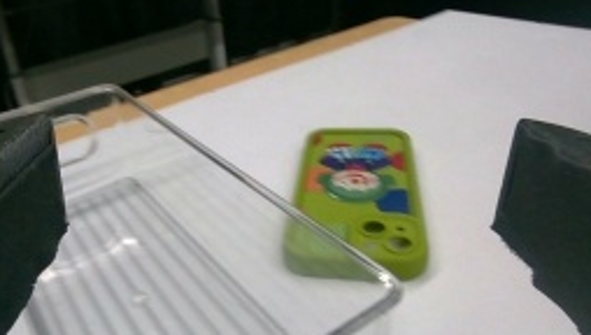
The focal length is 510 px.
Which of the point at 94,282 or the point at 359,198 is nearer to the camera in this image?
the point at 94,282

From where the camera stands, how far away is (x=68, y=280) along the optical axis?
268mm

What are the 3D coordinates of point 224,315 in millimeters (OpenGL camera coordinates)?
(-35, -72, -245)

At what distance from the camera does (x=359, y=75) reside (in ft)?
1.736

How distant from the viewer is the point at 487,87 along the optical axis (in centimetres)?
48.1

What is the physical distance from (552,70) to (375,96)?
0.175 m

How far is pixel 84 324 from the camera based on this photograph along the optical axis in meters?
0.240

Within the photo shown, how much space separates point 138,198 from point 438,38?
43.1 cm

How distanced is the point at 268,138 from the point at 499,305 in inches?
8.67

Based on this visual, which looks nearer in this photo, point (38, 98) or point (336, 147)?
point (336, 147)

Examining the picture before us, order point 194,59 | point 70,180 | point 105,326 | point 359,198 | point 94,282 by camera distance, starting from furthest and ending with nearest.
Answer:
point 194,59
point 70,180
point 359,198
point 94,282
point 105,326

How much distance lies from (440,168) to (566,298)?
0.278 metres

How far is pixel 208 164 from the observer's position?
0.787 ft

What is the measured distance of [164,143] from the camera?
0.939 feet

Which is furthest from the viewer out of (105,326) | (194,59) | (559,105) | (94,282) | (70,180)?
(194,59)

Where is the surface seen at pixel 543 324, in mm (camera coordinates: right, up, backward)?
(111, -71, -240)

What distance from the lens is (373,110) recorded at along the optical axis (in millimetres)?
451

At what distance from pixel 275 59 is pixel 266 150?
0.293 m

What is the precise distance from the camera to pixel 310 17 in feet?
9.122

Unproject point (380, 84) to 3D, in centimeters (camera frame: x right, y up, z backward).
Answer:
(8.1, 8.1, -50.4)

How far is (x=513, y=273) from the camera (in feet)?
0.885

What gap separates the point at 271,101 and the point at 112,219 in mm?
212
